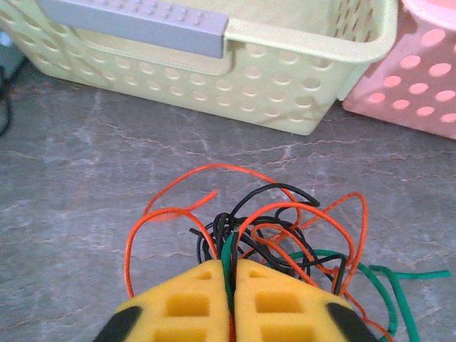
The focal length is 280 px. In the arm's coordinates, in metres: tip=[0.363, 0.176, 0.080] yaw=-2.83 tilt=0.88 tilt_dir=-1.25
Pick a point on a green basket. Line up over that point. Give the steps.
Green basket: pixel (285, 78)
Spot straight below the gripper: (232, 281)
Gap right in the image ≈ 0.026 m
Gap up in the image ≈ 0.088 m
Image right, in the arm's axes = (cos(yaw), sin(yaw)) = (cos(-2.83), sin(-2.83)) = (-0.952, -0.307)
Image up, in the arm's axes = (-sin(yaw), cos(yaw)) = (0.307, -0.952)
Move = gap right × image right + gap up × image up = 0.026 × (-0.952, -0.307) + 0.088 × (0.307, -0.952) = (0.002, -0.092) m
Goal = tip + move = (0.363, 0.176) + (0.002, -0.092) = (0.365, 0.084) m
Distance to move = √(0.002² + (-0.092)²) = 0.092 m
Lined up already (within 0.02 m)? 0.092 ≥ 0.02, so no
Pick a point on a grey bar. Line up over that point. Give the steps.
Grey bar: pixel (135, 25)
Spot straight below the gripper: (232, 281)
Gap right in the image ≈ -0.038 m
Gap up in the image ≈ 0.092 m
Image right, in the arm's axes = (cos(yaw), sin(yaw)) = (cos(-2.83), sin(-2.83)) = (-0.952, -0.307)
Image up, in the arm's axes = (-sin(yaw), cos(yaw)) = (0.307, -0.952)
Move = gap right × image right + gap up × image up = -0.038 × (-0.952, -0.307) + 0.092 × (0.307, -0.952) = (0.064, -0.076) m
Goal = tip + move = (0.363, 0.176) + (0.064, -0.076) = (0.427, 0.100) m
Distance to move = √(0.064² + (-0.076)²) = 0.099 m
Lined up already (within 0.02 m)? 0.099 ≥ 0.02, so no
